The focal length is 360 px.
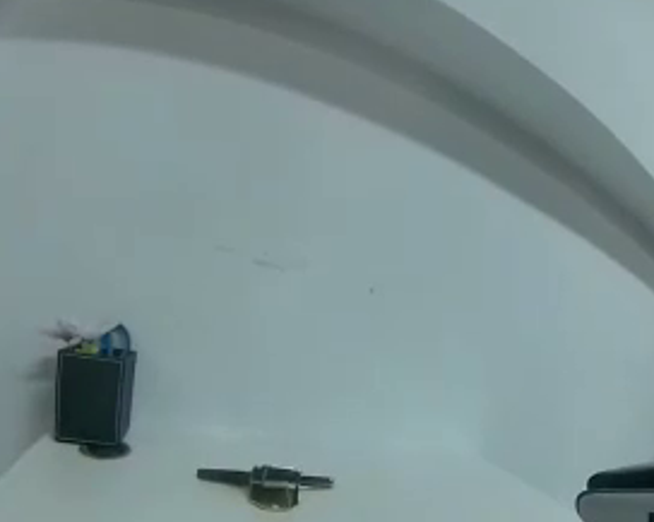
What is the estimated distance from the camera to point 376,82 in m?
0.712

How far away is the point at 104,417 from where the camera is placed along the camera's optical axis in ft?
1.402

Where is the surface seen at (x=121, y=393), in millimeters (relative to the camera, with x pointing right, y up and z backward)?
(-287, -163, -448)

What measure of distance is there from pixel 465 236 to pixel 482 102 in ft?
1.025

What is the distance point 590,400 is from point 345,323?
0.802 meters

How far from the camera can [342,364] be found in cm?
62.8

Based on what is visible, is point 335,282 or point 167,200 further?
point 335,282

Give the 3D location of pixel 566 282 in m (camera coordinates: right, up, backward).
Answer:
(0.602, -0.021, -0.828)

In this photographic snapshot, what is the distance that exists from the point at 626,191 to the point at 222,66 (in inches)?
39.90

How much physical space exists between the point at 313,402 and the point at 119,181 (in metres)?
0.484

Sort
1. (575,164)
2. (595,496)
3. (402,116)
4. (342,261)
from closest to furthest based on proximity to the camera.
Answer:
(595,496), (342,261), (402,116), (575,164)

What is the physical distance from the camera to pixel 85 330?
466 mm

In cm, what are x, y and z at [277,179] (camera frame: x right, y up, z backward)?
(-8.1, 13.7, -63.5)

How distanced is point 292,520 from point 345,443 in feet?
0.950

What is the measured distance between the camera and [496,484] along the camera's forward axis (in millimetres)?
533

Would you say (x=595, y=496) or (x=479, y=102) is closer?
(x=595, y=496)

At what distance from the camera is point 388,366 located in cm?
65.4

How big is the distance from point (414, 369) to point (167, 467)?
0.473 m

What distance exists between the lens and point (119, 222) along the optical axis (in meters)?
0.555

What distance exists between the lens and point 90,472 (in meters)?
0.356

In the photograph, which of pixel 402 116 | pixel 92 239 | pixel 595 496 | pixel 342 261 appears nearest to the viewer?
pixel 595 496

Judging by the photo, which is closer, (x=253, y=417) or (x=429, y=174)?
(x=253, y=417)

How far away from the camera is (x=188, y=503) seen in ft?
1.098
